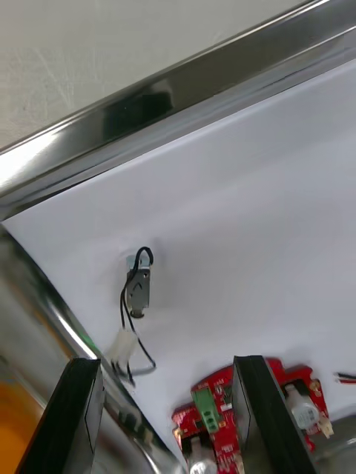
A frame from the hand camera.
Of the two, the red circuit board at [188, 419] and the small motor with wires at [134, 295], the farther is the red circuit board.
